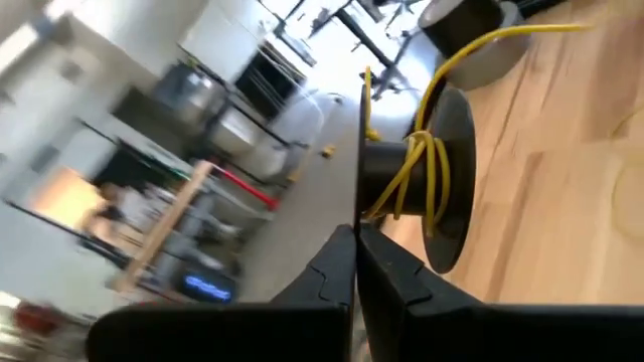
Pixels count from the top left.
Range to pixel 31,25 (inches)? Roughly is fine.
116
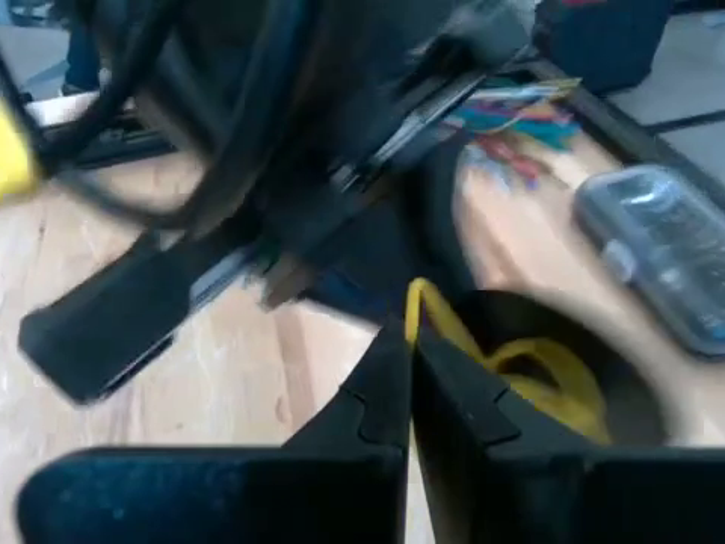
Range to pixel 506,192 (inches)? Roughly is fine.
16
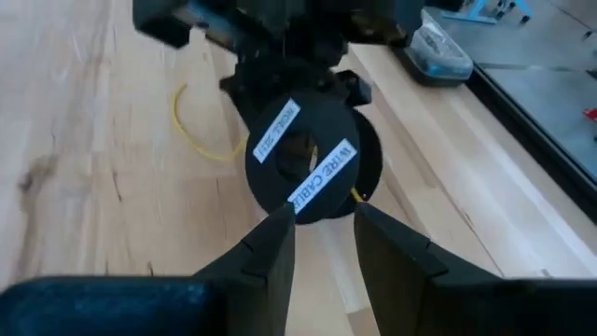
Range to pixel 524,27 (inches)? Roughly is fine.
121
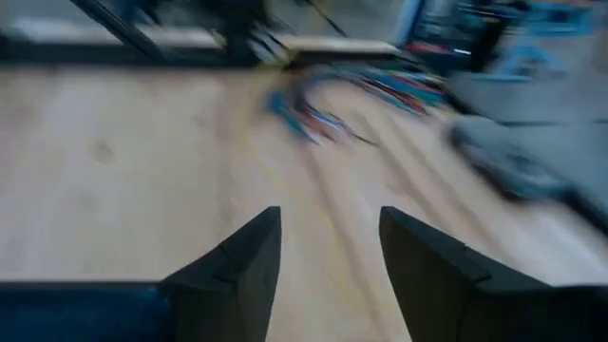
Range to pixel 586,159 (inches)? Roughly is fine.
82
